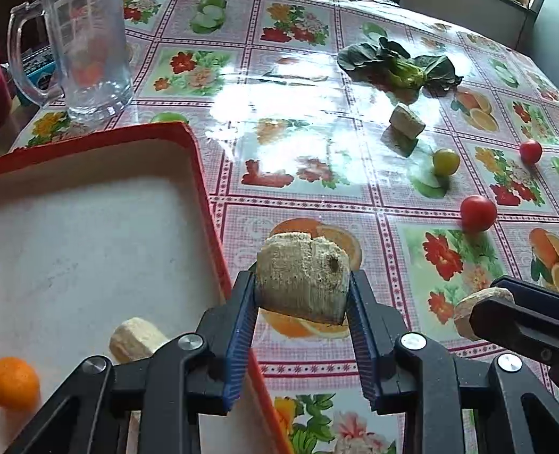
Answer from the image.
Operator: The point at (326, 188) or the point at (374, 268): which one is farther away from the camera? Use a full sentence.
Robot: For the point at (326, 188) versus the point at (374, 268), the deeper object is the point at (326, 188).
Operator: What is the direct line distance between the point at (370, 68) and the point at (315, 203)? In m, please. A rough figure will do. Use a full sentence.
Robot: In the real scene, the point at (370, 68) and the point at (315, 203) are separated by 0.24 m, point to point.
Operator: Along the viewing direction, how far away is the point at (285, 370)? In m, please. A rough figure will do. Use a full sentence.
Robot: The distance from the camera to the point at (285, 370) is 0.18 m.
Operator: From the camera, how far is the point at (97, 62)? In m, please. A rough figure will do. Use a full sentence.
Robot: From the lens, the point at (97, 62) is about 0.25 m away.
